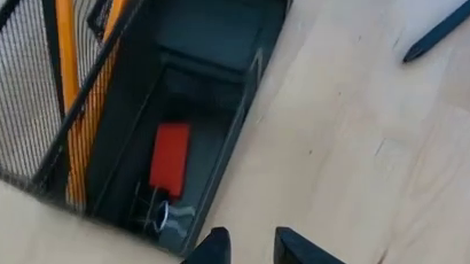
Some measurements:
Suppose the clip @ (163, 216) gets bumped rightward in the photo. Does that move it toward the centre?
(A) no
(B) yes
(B)
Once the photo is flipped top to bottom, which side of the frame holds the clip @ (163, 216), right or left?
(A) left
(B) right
(A)
